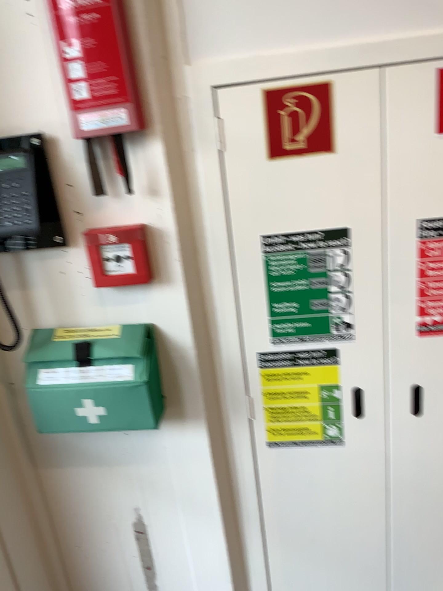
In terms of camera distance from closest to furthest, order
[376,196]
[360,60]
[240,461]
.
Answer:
1. [360,60]
2. [376,196]
3. [240,461]

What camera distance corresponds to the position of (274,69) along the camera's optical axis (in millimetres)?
1030

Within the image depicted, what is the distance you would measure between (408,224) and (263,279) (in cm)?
35

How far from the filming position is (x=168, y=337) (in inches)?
47.6

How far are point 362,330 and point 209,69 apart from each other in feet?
2.28

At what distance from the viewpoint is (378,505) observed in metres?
1.36

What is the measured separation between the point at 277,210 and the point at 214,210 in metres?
0.14

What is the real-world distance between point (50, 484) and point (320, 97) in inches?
48.6

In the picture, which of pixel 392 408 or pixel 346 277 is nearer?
pixel 346 277

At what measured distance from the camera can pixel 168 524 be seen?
140cm

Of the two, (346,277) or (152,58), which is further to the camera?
(346,277)

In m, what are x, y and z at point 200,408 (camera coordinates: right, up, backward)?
(-0.05, -0.31, -1.27)

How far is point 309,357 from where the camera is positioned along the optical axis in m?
1.23

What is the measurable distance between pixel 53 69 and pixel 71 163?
0.19 metres

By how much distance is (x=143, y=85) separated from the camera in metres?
1.02

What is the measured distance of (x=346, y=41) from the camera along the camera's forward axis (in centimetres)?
101

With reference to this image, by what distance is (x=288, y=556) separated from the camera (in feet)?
4.71

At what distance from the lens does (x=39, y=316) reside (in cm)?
123

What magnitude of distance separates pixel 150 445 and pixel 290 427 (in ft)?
1.25

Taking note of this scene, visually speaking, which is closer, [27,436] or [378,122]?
[378,122]

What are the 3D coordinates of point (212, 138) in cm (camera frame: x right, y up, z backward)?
(-2, 33, -109)

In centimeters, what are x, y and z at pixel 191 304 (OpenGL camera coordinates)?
(-7, -4, -119)

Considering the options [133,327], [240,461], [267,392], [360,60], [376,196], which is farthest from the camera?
[240,461]
